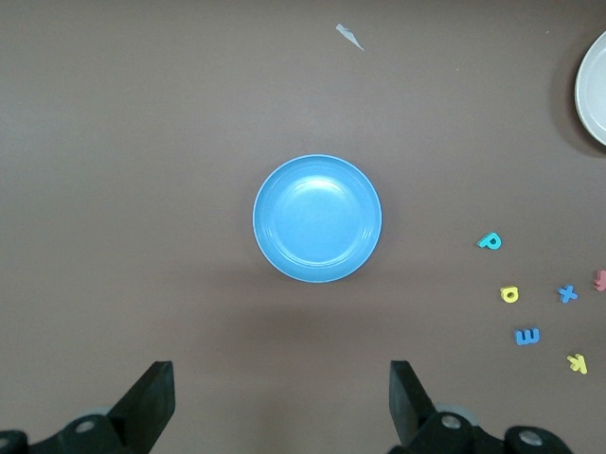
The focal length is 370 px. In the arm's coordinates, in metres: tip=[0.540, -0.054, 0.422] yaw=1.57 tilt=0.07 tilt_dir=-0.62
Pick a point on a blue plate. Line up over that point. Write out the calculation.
Blue plate: pixel (316, 213)
Spot straight below the gripper: (311, 230)
Gap right in the image ≈ 0.009 m
Gap up in the image ≈ 0.028 m
Image right, in the arm's axes = (cos(yaw), sin(yaw)) = (cos(1.57), sin(1.57)) = (0.001, 1.000)
Image up, in the arm's axes = (-sin(yaw), cos(yaw)) = (-1.000, 0.001)
Move = gap right × image right + gap up × image up = 0.009 × (0.001, 1.000) + 0.028 × (-1.000, 0.001) = (-0.028, 0.009) m
Goal = tip + move = (0.540, -0.054) + (-0.028, 0.009) = (0.512, -0.045) m
Distance to move = √((-0.028)² + 0.009²) = 0.029 m
Lined up before moving (within 0.02 m)? 0.029 ≥ 0.02, so no
